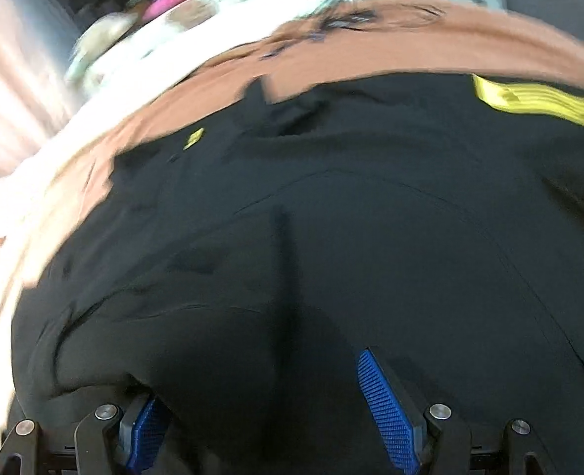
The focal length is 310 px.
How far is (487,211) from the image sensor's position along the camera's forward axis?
0.154 metres

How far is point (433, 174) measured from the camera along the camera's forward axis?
176 millimetres

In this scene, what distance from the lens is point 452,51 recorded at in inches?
12.30

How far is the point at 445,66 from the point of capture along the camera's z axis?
293mm

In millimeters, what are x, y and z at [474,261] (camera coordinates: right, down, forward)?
(94, 10, 140)

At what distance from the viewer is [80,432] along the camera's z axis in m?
0.053

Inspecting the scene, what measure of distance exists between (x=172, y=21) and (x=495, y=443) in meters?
1.449

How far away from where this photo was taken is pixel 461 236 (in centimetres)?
14.9

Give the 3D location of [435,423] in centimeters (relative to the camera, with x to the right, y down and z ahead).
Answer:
(4.0, 4.9, 6.7)

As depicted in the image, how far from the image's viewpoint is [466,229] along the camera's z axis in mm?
151

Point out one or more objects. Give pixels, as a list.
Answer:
- shirt (375, 235)

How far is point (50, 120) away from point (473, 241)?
1.472 m

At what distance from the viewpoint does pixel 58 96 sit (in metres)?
0.952
